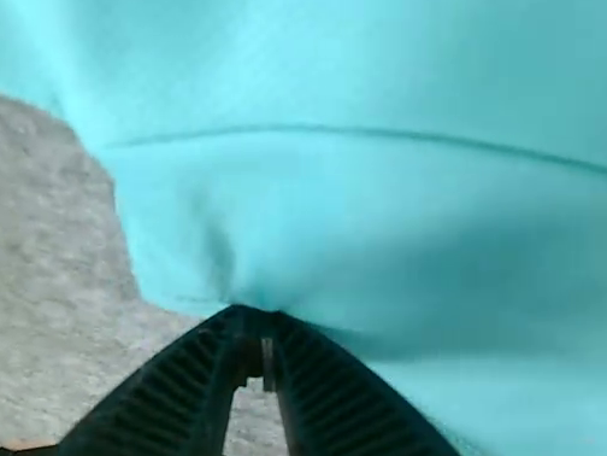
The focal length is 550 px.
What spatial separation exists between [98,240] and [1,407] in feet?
0.349

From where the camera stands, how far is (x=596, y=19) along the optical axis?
0.070m

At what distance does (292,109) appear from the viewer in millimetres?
87

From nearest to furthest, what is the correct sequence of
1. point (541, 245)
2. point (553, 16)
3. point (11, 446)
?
point (553, 16)
point (541, 245)
point (11, 446)

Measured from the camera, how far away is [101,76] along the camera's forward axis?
0.090 meters

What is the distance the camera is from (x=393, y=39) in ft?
0.252

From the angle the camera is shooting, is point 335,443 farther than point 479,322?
No

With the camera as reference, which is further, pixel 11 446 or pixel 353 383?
pixel 11 446

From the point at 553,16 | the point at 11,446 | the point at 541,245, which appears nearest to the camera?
the point at 553,16

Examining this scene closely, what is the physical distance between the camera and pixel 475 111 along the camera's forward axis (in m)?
0.082

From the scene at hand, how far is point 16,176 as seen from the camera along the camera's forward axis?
107 millimetres

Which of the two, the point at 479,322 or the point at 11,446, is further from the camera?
the point at 11,446

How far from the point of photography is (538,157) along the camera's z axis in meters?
0.085

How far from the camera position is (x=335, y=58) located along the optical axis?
0.081 m

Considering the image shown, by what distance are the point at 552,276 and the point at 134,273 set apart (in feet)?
0.283

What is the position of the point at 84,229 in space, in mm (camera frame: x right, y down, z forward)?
(-46, 0, 115)

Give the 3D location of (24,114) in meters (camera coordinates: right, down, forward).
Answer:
(-0.049, -0.020, 0.096)

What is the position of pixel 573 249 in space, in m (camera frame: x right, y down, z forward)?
(0.047, 0.004, 0.096)

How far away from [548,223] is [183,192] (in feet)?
0.213

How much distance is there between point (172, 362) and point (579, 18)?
8.6 centimetres

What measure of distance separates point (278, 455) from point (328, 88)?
13.1cm

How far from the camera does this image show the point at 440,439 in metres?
0.089

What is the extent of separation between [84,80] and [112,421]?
5.7 centimetres
